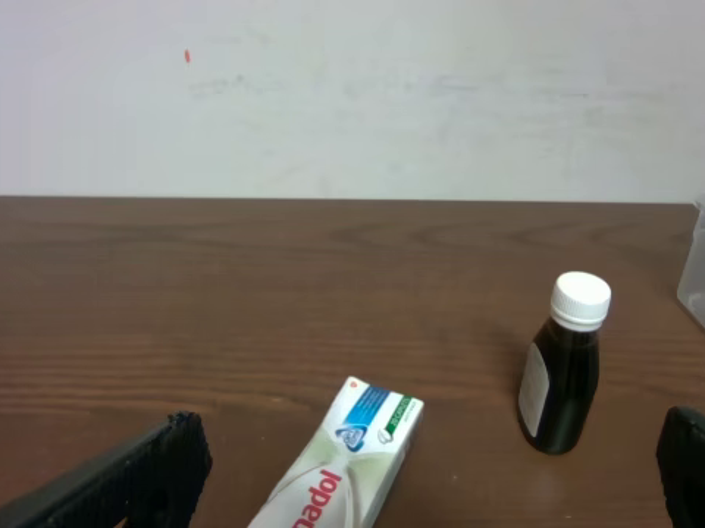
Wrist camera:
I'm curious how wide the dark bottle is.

4.0 centimeters

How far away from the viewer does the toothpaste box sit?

23.3 centimeters

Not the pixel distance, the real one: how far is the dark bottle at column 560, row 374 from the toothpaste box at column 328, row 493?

13.8 centimeters

